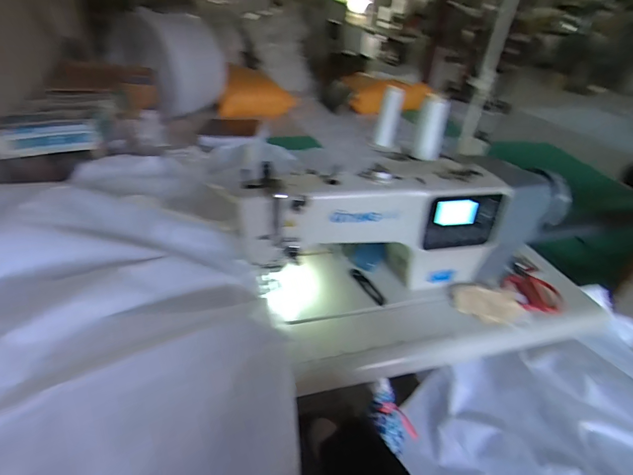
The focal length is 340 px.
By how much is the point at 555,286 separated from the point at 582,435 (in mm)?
302

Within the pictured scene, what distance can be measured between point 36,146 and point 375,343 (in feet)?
7.288

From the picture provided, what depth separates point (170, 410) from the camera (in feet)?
1.410

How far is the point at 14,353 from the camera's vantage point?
1.258ft

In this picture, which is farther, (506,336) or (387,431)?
(387,431)

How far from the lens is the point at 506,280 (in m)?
0.717

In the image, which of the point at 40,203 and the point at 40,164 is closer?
the point at 40,203

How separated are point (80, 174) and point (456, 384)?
1.264 metres

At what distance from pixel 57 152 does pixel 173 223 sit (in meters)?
1.728

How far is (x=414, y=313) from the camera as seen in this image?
2.054ft

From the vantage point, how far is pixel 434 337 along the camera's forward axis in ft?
2.004

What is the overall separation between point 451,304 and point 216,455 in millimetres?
473

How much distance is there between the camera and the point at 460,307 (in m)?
0.645

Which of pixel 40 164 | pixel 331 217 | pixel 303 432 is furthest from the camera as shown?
pixel 40 164

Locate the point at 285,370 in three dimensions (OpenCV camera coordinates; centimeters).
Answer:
(-4.7, 19.9, 50.2)

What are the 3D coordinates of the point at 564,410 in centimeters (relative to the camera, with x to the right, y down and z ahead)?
(53.6, 37.4, 72.4)

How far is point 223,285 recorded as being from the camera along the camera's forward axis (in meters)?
0.574

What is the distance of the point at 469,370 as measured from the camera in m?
0.837

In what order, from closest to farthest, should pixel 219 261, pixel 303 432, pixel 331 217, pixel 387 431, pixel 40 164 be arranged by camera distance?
pixel 331 217 < pixel 219 261 < pixel 387 431 < pixel 303 432 < pixel 40 164

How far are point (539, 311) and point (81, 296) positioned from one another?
2.553 ft

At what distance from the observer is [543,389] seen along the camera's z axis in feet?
2.526

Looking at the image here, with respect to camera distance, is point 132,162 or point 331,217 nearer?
point 331,217

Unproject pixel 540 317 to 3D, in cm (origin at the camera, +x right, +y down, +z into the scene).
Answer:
(42.8, 15.3, 64.0)
